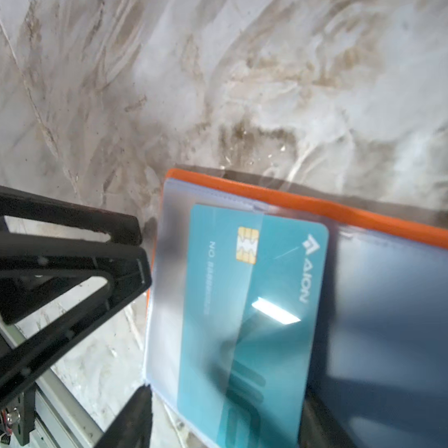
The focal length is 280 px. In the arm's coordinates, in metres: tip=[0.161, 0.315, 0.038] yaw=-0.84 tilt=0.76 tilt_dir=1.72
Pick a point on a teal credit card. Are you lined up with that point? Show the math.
Teal credit card: at (253, 318)
Spot straight below the gripper: (234, 390)
Offset right in the image ≈ 0.008 m
Offset up in the image ≈ 0.027 m
Image right, in the arm's axes = (cos(yaw), sin(yaw)) = (cos(-0.84), sin(-0.84)) = (0.667, -0.745)
Image up, in the arm's axes = (-sin(yaw), cos(yaw)) = (0.745, 0.667)
Move = offset right * image right + offset up * image up = 0.008 * (0.667, -0.745) + 0.027 * (0.745, 0.667) = (0.025, 0.012) m
New position = tip + move = (0.161, 0.315) + (0.025, 0.012) = (0.186, 0.327) m
Distance to move = sqrt(0.025^2 + 0.012^2) = 0.028 m
Lined up (within 0.02 m)? 0.028 >= 0.02, so no
